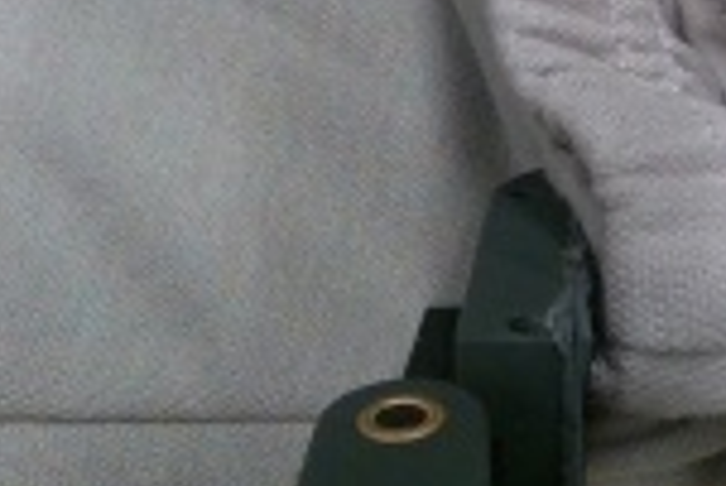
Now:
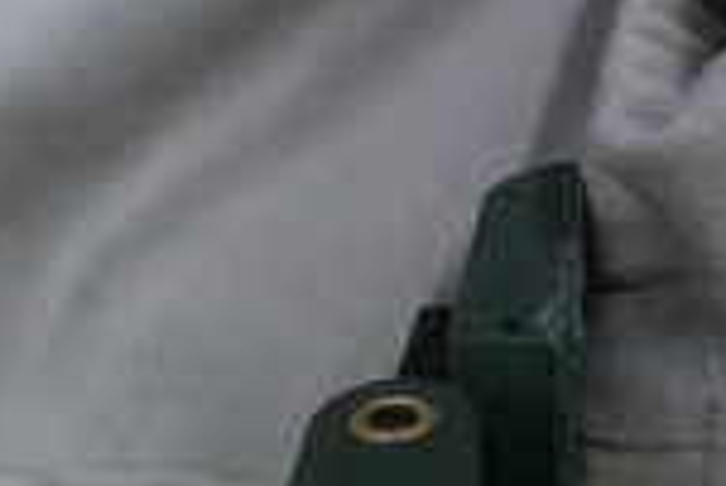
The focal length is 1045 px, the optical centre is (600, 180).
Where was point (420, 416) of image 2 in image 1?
on the gripper
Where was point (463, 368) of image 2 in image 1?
on the gripper
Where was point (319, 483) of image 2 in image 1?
on the gripper
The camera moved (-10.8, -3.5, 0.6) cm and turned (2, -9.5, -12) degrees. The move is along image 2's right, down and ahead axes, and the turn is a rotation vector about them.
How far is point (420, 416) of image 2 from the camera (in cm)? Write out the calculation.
Match in image 1: it moves with the camera, so can't triangulate
Depth ≈ 6.8 cm
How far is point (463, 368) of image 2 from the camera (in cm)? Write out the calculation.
Match in image 1: it moves with the camera, so can't triangulate
Depth ≈ 7.2 cm
